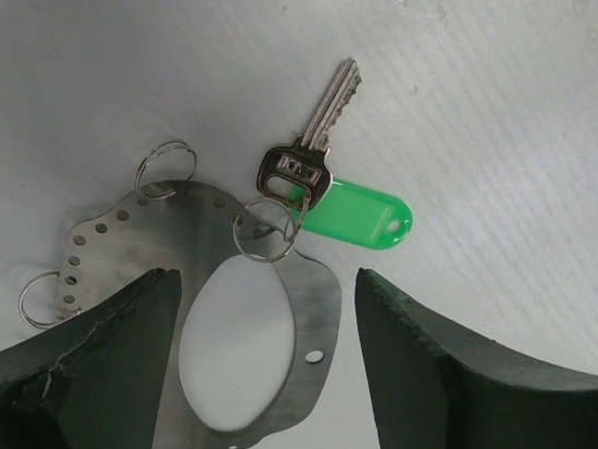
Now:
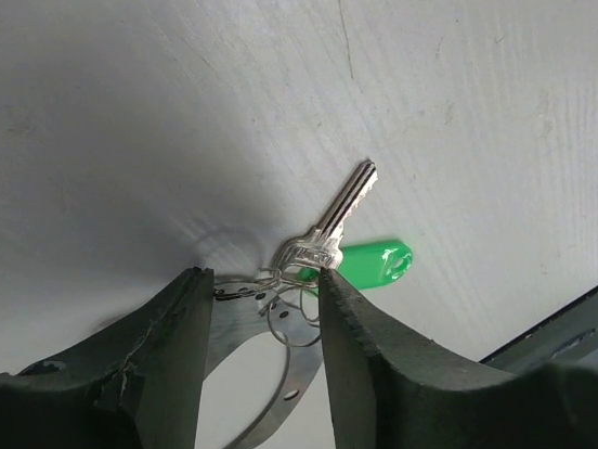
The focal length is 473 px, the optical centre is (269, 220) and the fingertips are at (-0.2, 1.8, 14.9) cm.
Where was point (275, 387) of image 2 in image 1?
[291, 343]
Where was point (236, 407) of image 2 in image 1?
[257, 369]
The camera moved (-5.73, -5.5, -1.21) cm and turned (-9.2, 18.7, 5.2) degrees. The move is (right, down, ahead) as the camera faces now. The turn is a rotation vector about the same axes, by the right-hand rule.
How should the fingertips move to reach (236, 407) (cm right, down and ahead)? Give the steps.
In image 1: (257, 369)
Lens distortion: small
Corrected for the turn = (257, 369) rotated by (9.2, -18.7, -5.2) degrees = (110, 302)
Disparity in x = 110 − 236 = -126 px
Pixels from centre = 110 − 269 = -159 px
Depth = (focal length × move right − pixels from centre × move ahead) ÷ disparity = (473 × (-5.73) − (-159) × (-1.21)) ÷ (-126) = (-2710.29 − 192.39) ÷ (-126) = -2902.68 ÷ (-126) = 23.0 cm
Right of the camera = (x − centre x) × depth ÷ focal length = (236 − 269) × 23.0 ÷ 473 = -1.6 cm
Down from the camera = (y − centre y) × depth ÷ focal length = (407 − 220) × 23.0 ÷ 473 = 9.1 cm
Offset = (right, down, depth) − fingertips = (-1.6, 9.1, 23.0) − (-0.2, 1.8, 14.9) = (-1.4, 7.3, 8.1) cm
Between the fingers? no
